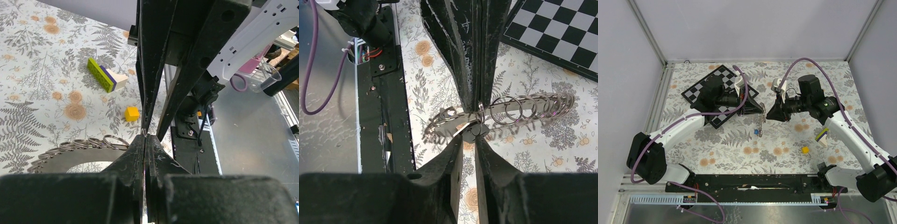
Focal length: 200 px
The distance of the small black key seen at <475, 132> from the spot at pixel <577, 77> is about 33.0 cm.
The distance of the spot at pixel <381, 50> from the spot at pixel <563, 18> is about 41.9 cm.
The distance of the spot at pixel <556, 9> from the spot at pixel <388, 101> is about 41.1 cm.
